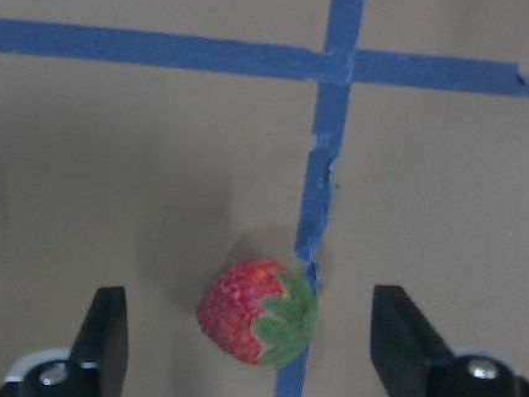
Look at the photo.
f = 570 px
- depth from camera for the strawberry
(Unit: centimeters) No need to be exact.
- ~16 cm
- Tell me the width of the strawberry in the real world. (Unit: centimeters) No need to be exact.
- ~3 cm
